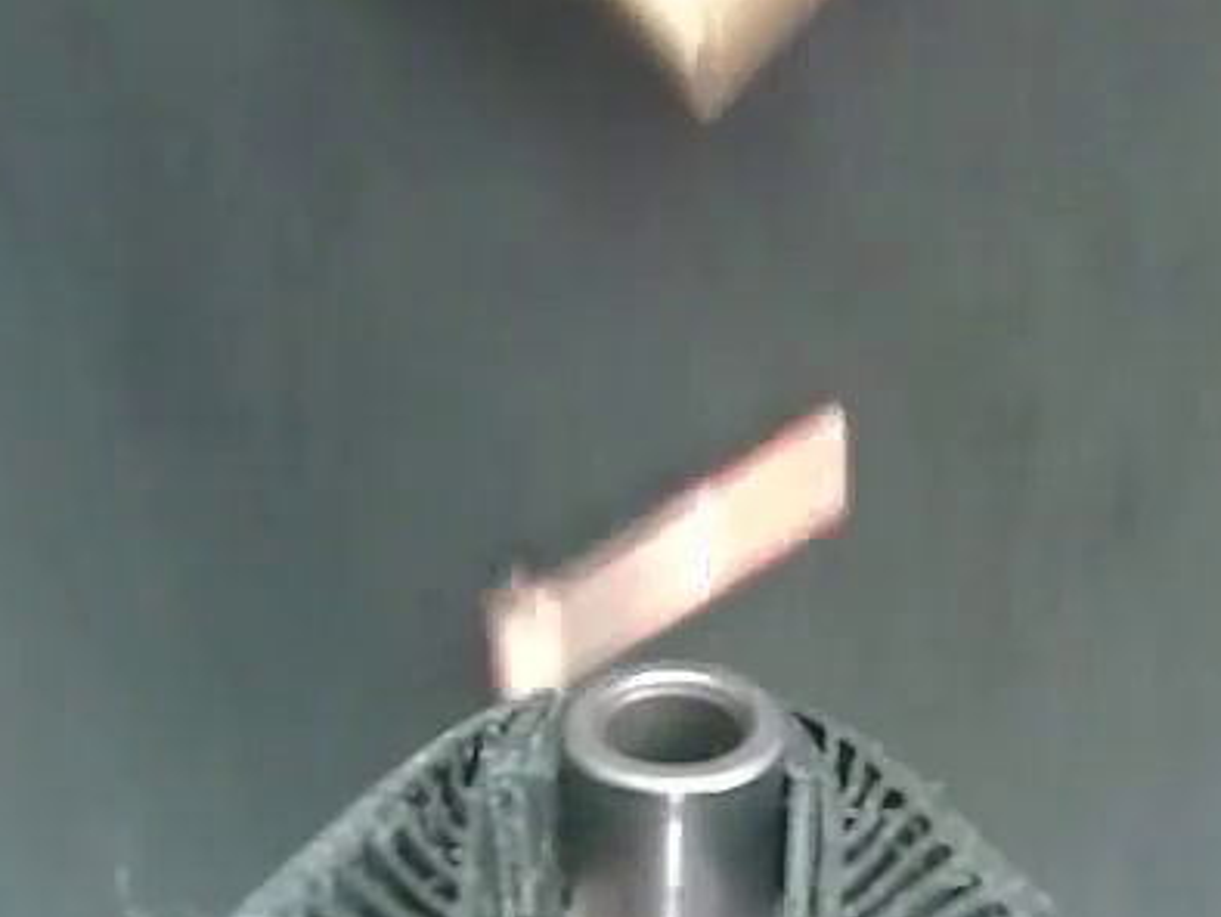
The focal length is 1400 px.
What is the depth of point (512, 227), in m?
0.274
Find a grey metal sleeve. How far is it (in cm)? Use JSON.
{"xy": [655, 893], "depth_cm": 11.3}
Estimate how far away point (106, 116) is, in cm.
27.7
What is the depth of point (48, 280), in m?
0.281
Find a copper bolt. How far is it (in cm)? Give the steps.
Position in the image: (683, 543)
Edges: (490, 659), (850, 459)
Size in pixels = sqrt((850 - 490)**2 + (659 - 459)**2) = 412 px
Real size ~ 8.2 cm
Distance = focal length * real size / size in pixels = 1400 * 8.2 / 412 = 27.9 cm
